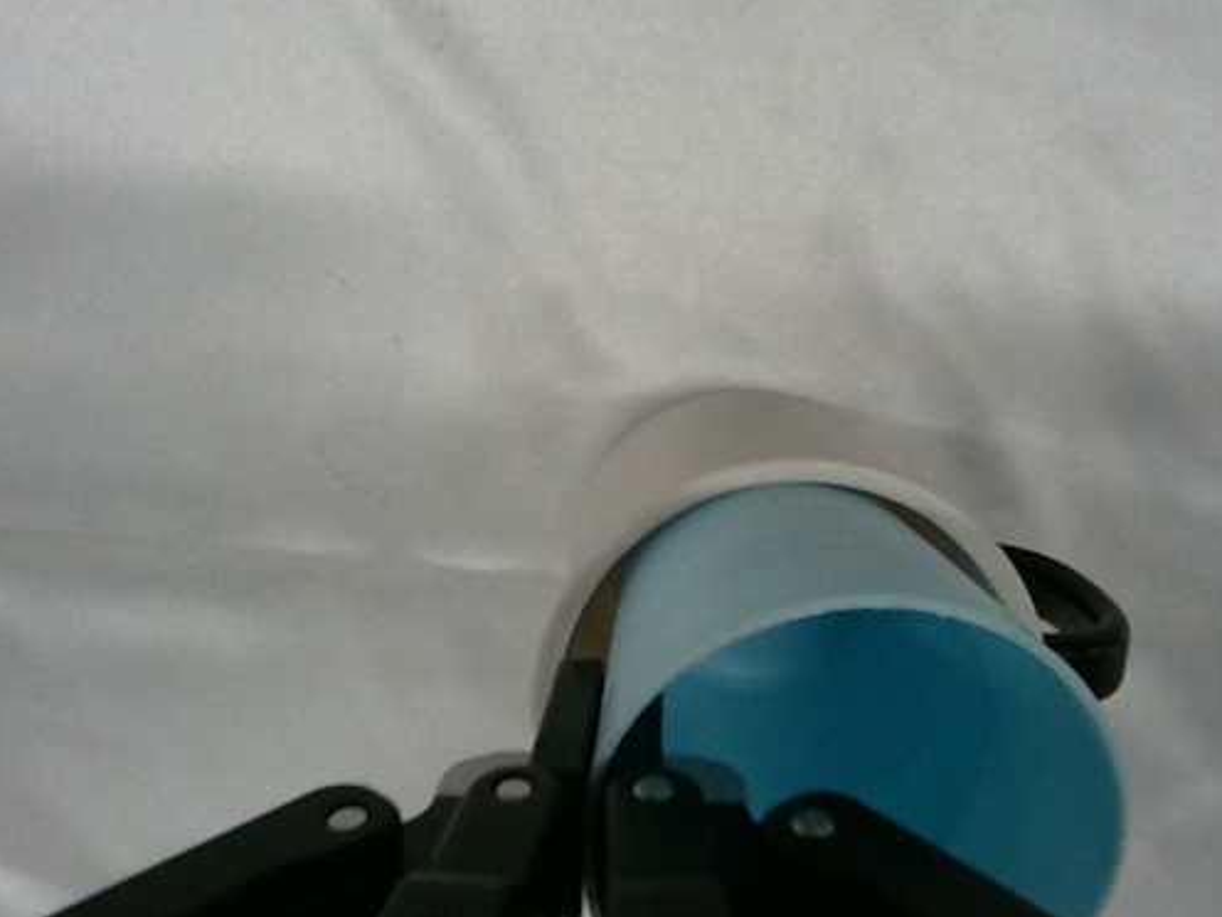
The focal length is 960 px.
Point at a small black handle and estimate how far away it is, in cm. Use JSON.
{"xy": [1090, 637], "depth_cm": 18.5}
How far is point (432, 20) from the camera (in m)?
0.226
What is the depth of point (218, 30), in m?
0.224
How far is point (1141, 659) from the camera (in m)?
0.271
